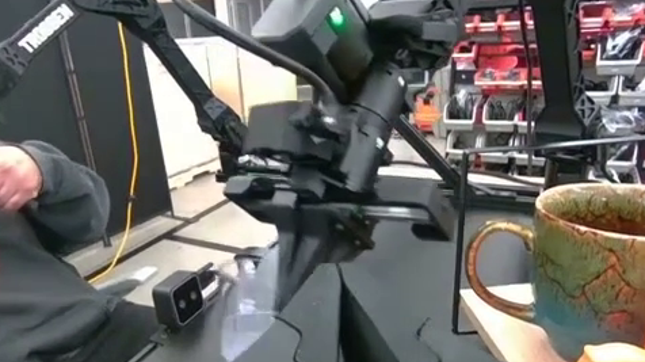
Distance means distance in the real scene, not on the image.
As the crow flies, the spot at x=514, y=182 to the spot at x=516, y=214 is 108 millimeters.
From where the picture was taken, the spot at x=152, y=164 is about 2766 millimeters away.
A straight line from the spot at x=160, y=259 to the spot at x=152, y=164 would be 724 millimeters long.
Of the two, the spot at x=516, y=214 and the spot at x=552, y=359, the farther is the spot at x=516, y=214.
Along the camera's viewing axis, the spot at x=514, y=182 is 764 millimeters out.
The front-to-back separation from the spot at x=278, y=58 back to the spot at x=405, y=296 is 193 millimeters.
